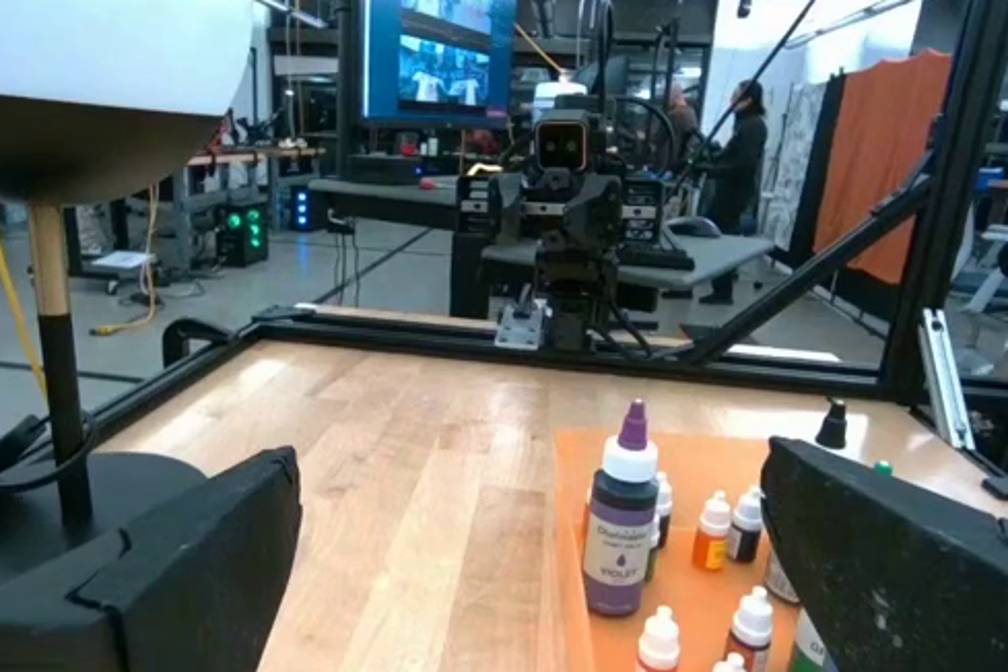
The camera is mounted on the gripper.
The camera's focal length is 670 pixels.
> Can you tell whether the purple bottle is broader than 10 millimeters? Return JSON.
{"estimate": true}
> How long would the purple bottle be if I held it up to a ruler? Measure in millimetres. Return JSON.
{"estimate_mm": 117}
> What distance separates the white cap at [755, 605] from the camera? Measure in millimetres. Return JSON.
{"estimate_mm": 316}
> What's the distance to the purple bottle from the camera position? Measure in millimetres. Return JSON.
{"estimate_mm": 348}
